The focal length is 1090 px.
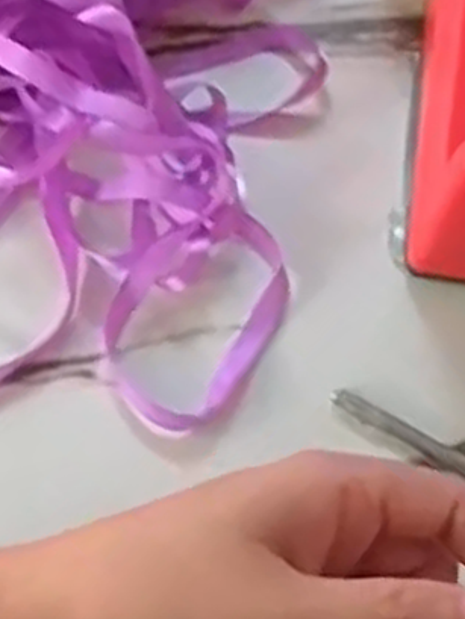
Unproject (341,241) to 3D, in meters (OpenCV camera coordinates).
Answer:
(0.044, -0.027, 0.441)

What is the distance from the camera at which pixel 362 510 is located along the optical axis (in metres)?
0.273

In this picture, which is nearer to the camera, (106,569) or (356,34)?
(106,569)

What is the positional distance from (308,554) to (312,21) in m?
0.295

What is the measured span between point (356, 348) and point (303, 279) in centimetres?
4.0

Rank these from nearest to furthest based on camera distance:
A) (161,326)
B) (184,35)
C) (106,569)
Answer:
(106,569) → (161,326) → (184,35)

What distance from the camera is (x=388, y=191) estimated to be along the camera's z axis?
1.467 ft

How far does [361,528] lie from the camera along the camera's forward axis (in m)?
0.275

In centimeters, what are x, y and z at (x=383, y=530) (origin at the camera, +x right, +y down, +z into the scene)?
(3.9, 5.7, 27.9)

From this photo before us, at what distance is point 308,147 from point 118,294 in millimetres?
108

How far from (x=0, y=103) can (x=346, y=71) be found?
0.483 ft

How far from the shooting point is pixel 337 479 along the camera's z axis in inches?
10.72

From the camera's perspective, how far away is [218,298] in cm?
42.2

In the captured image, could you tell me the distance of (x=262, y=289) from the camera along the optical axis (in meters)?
0.420

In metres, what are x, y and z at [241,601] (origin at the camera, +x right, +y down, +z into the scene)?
(0.002, 0.067, 0.250)

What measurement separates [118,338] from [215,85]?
0.126m

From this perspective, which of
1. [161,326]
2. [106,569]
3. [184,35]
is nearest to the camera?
[106,569]

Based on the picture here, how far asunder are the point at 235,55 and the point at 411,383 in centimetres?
17.2

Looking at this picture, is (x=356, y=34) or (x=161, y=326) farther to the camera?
(x=356, y=34)

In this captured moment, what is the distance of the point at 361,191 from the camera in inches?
17.70

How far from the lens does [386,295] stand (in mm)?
424

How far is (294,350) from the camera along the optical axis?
413mm
